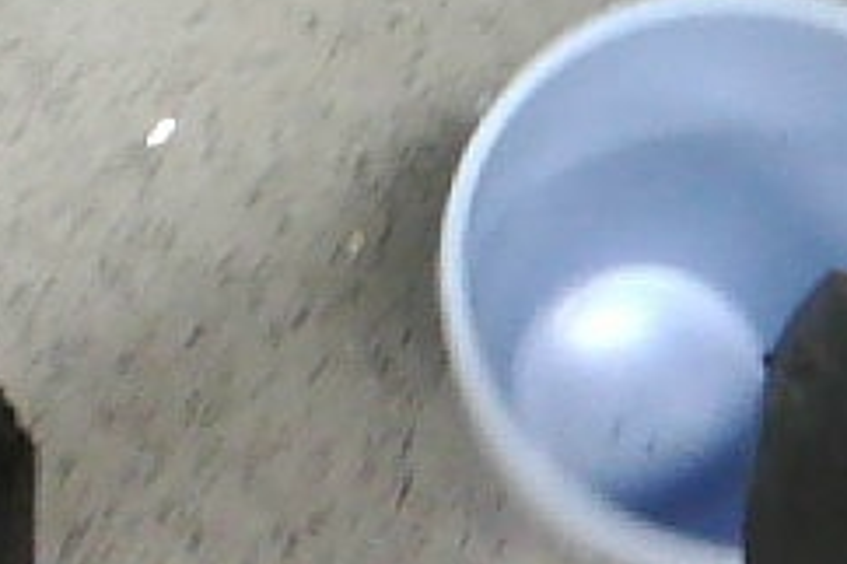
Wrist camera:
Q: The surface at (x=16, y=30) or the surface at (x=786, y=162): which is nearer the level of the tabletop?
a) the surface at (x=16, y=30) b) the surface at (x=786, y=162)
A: a) the surface at (x=16, y=30)
